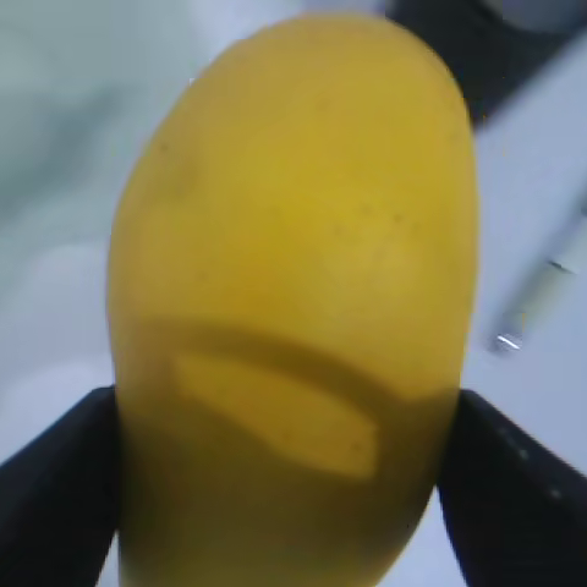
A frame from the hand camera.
The straight-line distance between the gripper tips and the smooth yellow-orange mango located at (290,290) is 4.9 cm.
